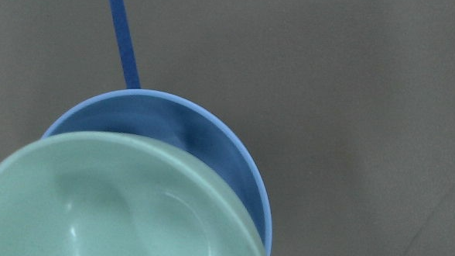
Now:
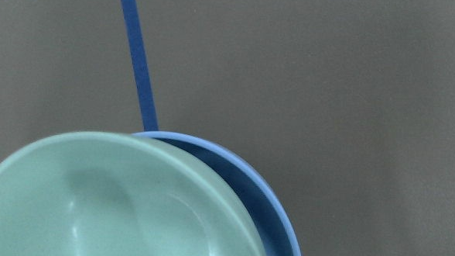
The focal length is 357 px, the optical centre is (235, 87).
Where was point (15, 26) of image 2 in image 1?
[0, 3]
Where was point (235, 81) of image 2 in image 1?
[216, 49]
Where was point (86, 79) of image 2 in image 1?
[71, 52]
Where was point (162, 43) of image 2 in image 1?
[145, 15]
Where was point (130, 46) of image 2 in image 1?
[113, 19]
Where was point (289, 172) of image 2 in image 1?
[268, 134]
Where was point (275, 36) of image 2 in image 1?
[252, 5]
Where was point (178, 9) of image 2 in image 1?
out of view
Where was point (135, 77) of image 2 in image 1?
[119, 49]
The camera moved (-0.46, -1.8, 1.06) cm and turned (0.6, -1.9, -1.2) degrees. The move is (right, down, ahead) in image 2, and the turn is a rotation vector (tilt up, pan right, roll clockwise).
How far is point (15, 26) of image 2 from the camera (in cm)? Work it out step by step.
In image 1: (0, 3)
Lens distortion: small
Corrected for the turn = (0, 3) rotated by (-0.6, 1.9, 1.2) degrees = (19, 4)
Parallax in y = 4 − 26 = -22 px
Pixels from centre = 4 − 87 = -83 px
Depth = (focal length × move down − pixels from centre × move ahead) / parallax = (357 × (-1.8) − (-83) × 1.06) / (-22) = (-642.6 − (-87.98)) / (-22) = -554.62 / (-22) = 25.2 cm
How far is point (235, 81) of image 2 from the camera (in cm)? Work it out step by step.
In image 1: (216, 49)
Lens distortion: small
Corrected for the turn = (216, 49) rotated by (-0.6, 1.9, 1.2) degrees = (229, 53)
Parallax in y = 53 − 81 = -28 px
Pixels from centre = 53 − 87 = -34 px
Depth = (focal length × move down − pixels from centre × move ahead) / parallax = (357 × (-1.8) − (-34) × 1.06) / (-28) = (-642.6 − (-36.04)) / (-28) = -606.56 / (-28) = 21.7 cm
